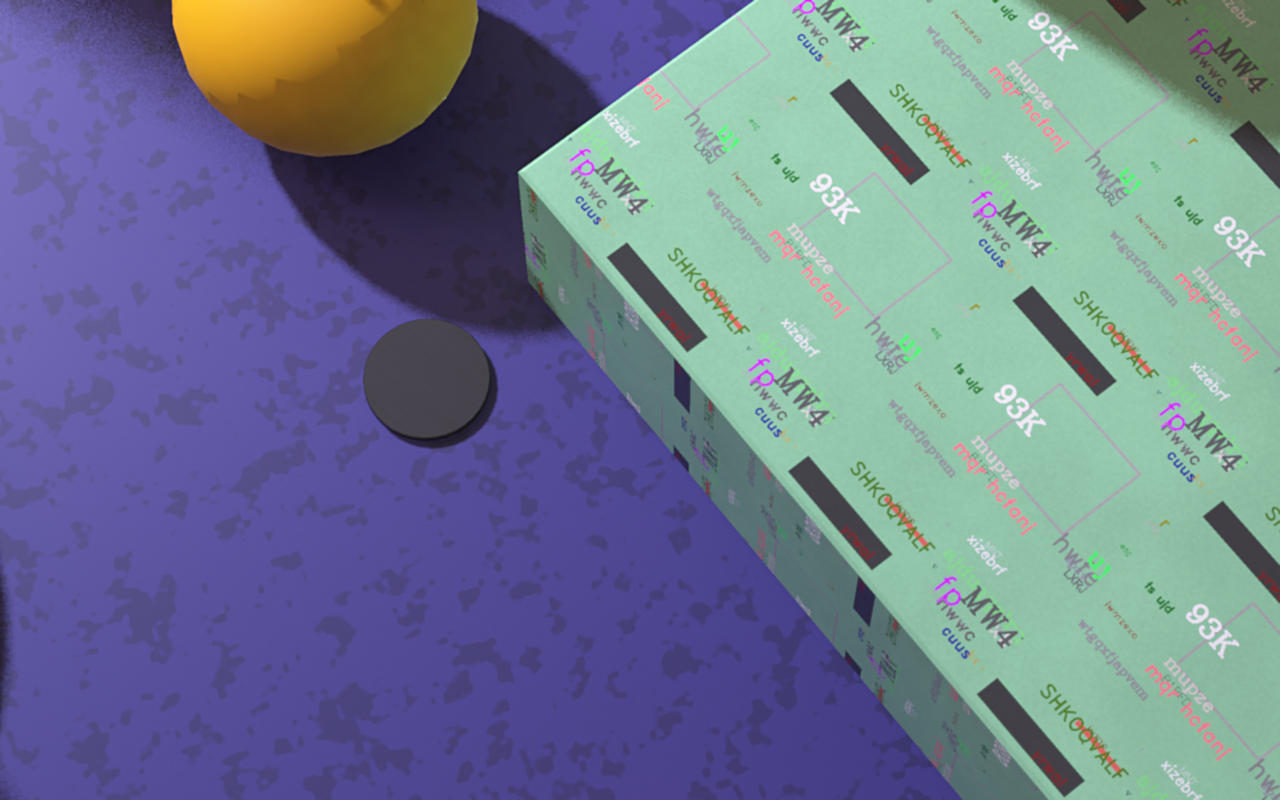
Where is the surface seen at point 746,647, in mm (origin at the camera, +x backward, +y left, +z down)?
(-732, -21, 48)

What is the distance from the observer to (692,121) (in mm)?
705

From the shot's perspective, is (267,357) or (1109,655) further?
(267,357)

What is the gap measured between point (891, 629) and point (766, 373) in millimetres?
52

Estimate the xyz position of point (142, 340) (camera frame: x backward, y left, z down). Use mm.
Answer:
(-754, 99, -12)

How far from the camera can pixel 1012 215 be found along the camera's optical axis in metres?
0.699

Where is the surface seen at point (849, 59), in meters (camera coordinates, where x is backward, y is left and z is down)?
(-0.709, -0.039, -0.064)

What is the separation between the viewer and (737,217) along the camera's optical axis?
69.9 cm

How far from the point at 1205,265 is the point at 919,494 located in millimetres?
69

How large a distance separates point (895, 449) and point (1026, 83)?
3.02 inches

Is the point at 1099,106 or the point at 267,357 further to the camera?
the point at 267,357

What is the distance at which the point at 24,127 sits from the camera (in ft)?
2.523

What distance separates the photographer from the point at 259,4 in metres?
0.720

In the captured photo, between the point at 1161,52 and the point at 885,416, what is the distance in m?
0.090

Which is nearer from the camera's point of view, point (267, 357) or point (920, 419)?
point (920, 419)

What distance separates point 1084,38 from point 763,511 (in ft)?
0.352

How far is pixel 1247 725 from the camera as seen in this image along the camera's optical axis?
667 mm

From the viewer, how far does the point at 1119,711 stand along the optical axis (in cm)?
66.8

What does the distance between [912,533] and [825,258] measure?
55 mm

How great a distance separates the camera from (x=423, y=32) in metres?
0.727

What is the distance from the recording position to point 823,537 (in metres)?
0.682
